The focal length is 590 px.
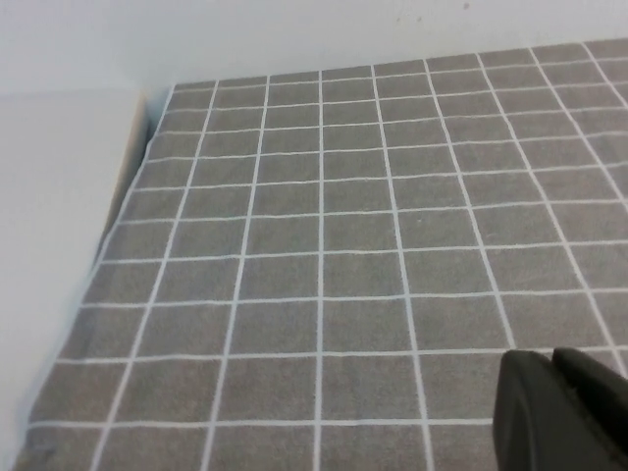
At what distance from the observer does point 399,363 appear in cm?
30.8

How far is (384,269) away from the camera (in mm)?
363

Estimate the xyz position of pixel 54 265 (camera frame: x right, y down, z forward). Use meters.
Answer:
(-0.166, 0.014, 0.388)

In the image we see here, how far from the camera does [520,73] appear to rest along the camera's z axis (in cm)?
55.1

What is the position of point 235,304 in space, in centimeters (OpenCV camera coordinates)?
(-4.4, 3.6, 34.7)

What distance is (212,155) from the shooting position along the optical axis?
47.6 cm

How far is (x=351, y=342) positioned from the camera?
32.0 centimetres

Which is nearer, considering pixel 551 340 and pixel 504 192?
pixel 551 340

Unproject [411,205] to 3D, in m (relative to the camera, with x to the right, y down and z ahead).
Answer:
(0.070, -0.026, 0.410)

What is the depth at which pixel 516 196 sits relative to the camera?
1.349 feet

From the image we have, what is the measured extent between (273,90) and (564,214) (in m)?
0.289

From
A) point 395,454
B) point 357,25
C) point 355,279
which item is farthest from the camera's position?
point 357,25

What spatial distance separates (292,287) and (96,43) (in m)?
0.344

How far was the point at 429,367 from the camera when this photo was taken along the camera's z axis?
1.002ft

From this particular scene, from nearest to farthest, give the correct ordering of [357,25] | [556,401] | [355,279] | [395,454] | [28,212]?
[556,401] → [395,454] → [355,279] → [28,212] → [357,25]

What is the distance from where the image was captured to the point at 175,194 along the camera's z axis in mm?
436

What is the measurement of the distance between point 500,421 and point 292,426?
186 mm

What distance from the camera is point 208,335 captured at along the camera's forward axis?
0.330m

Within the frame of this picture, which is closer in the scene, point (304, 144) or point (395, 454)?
point (395, 454)

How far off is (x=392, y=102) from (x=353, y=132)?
61mm

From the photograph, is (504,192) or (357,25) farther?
(357,25)

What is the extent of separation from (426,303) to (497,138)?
0.192 meters

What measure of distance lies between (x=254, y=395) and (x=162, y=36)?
1.266ft
